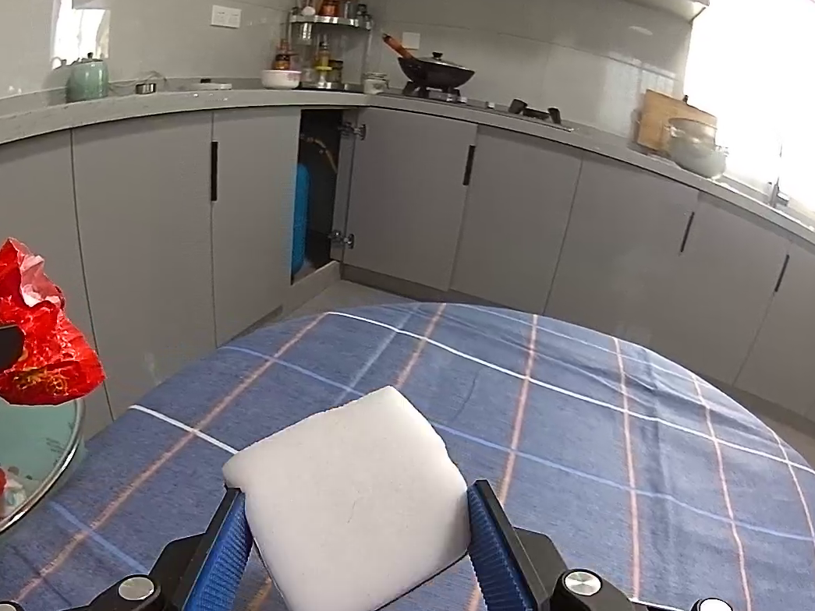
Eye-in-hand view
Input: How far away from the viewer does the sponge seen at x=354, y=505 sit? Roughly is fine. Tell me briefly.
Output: The depth is 12 cm.
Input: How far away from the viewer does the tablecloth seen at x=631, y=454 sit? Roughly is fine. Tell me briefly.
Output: The depth is 30 cm.
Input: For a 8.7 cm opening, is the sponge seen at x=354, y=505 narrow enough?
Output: yes
